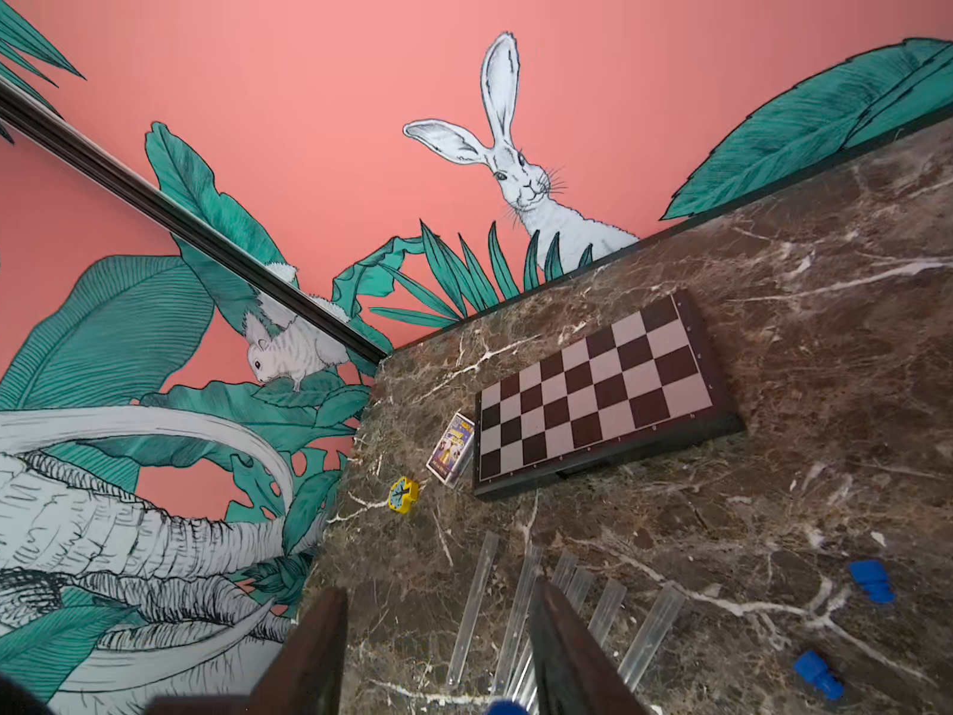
**Question:** how long is the chessboard seen at (628, 395)
Roughly is fine. Don't use digits.
**Answer:** Twenty-seven centimetres

**Question:** camera to the blue stopper seen at (866, 572) distance pls
Roughly is fine. Don't use digits.
**Answer:** Twenty-four centimetres

**Question:** What's the depth of the test tube seen at (489, 537) in this frame? Roughly is fine. Don't use digits.
**Answer:** Forty-six centimetres

